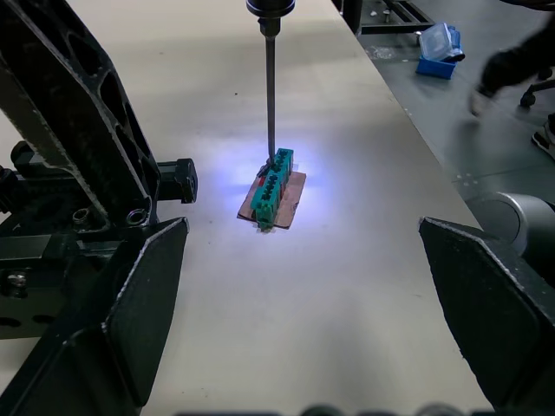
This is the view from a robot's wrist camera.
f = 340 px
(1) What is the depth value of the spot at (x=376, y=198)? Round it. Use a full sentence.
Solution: The depth of the spot at (x=376, y=198) is 0.18 m.
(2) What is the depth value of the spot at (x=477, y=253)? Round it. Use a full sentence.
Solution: The depth of the spot at (x=477, y=253) is 0.07 m.
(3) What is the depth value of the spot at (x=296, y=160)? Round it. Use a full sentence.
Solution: The depth of the spot at (x=296, y=160) is 0.20 m.
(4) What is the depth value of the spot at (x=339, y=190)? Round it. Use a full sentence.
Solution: The depth of the spot at (x=339, y=190) is 0.18 m.
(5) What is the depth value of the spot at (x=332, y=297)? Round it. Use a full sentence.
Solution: The depth of the spot at (x=332, y=297) is 0.14 m.
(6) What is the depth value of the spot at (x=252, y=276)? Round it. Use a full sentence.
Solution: The depth of the spot at (x=252, y=276) is 0.15 m.
